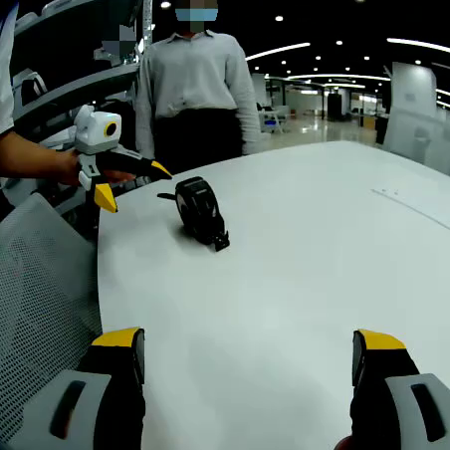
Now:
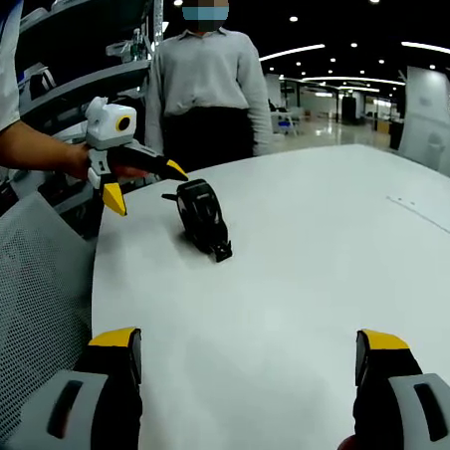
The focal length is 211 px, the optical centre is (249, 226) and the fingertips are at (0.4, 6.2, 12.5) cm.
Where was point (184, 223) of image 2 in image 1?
[183, 218]
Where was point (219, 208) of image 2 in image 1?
[216, 202]
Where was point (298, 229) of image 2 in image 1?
[289, 221]
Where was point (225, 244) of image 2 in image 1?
[223, 235]
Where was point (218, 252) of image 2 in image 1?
[217, 242]
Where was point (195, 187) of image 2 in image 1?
[193, 184]
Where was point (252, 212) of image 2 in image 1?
[245, 207]
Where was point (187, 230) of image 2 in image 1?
[186, 225]
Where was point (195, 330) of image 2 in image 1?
[195, 326]
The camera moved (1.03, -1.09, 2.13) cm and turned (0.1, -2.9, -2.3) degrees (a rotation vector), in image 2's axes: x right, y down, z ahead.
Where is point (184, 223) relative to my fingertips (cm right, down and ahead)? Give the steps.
Match in image 1: (183, 218)
Lens distortion: small
Without the rotation = (183, 218) rotated by (-0.1, 2.9, 2.3) degrees = (195, 216)
Parallax in x = 195 - 184 = 11 px
Pixels from centre = 195 - 249 = -54 px
Depth = (focal length × move right - pixels from centre × move ahead) / parallax = (211 × 1.03 - (-54) × 2.13) / 11 = (217.33 - (-115.02)) / 11 = 332.35 / 11 = 30.2 cm
Right of the camera ≈ -9.6 cm
Down from the camera ≈ -0.4 cm
Offset = (right, down, depth) - fingertips = (-9.6, -0.4, 30.2) - (0.4, 6.2, 12.5) = (-10.0, -6.6, 17.7) cm
Between the fingers? no
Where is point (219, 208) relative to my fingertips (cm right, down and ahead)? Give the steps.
Match in image 1: (216, 202)
Lens distortion: small
Without the rotation = (216, 202) rotated by (-0.1, 2.9, 2.3) degrees = (228, 201)
Parallax in x = 228 - 219 = 9 px, too small to triangulate
Depth ≈ 28.1 cm
Right of the camera = (x - centre x) × depth / focal length = (219 - 249) × 28.1 / 211 = -4.0 cm
Down from the camera = (y - centre y) × depth / focal length = (208 - 226) × 28.1 / 211 = -2.4 cm
Offset = (right, down, depth) - fingertips = (-4.0, -2.4, 28.1) - (0.4, 6.2, 12.5) = (-4.4, -8.6, 15.6) cm
Between the fingers? no
